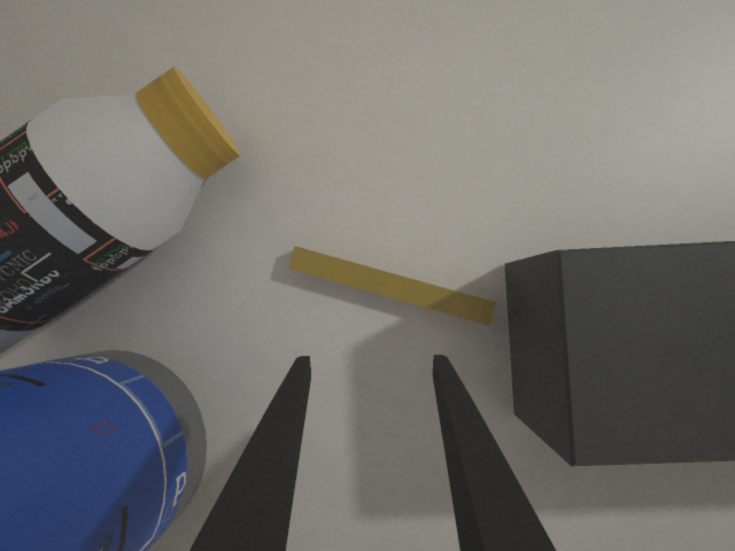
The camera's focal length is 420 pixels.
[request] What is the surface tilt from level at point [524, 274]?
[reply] 90°
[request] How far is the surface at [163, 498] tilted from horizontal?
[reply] 90°
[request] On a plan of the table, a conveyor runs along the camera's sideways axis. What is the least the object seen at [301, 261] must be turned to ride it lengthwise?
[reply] 16°
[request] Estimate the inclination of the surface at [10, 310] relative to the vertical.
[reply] 27°
